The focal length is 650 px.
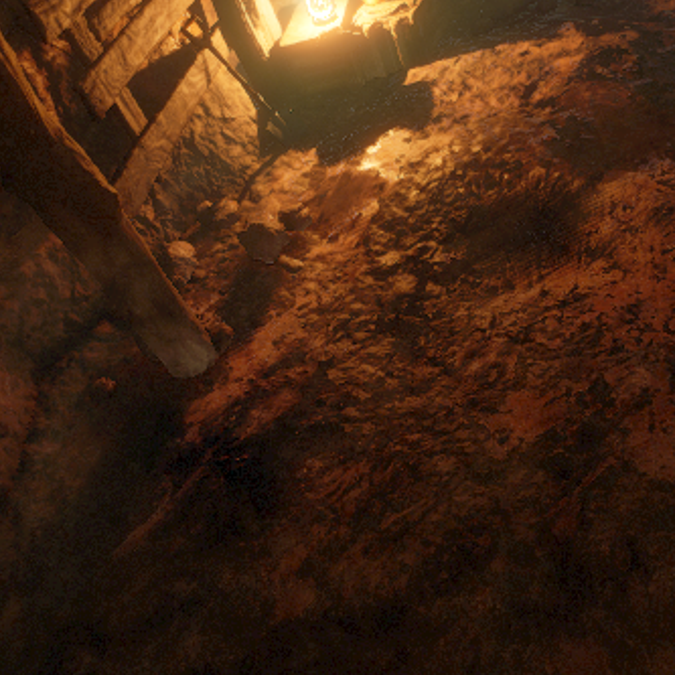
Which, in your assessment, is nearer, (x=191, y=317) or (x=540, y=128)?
(x=191, y=317)

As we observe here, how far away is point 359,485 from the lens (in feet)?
9.98

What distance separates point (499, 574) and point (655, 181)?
2.58 metres

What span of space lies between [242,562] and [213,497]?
426 mm

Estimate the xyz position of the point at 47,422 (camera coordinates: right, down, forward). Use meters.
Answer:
(-1.79, 0.50, 4.26)

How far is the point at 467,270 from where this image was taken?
12.9 ft

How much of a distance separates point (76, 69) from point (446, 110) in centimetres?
275

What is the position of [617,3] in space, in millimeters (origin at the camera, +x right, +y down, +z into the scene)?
(2642, -3160, 5637)

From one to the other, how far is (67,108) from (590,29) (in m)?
4.14

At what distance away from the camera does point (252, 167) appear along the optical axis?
18.1 ft

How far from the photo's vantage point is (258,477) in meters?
3.28

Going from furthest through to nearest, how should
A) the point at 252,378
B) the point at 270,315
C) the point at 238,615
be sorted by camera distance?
the point at 270,315 > the point at 252,378 > the point at 238,615

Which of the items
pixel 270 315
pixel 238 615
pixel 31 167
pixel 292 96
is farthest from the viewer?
pixel 292 96

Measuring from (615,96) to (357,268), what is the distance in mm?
2240

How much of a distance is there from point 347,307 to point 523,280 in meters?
1.11

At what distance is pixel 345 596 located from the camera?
8.90 feet

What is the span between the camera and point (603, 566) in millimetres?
2511

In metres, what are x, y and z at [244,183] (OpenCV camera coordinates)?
(-0.77, -1.32, 5.43)

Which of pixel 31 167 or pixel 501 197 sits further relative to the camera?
pixel 501 197

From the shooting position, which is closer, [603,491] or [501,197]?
[603,491]

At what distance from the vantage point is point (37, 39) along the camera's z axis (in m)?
4.21

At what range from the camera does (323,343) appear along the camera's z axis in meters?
3.98

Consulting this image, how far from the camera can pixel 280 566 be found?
2901 mm
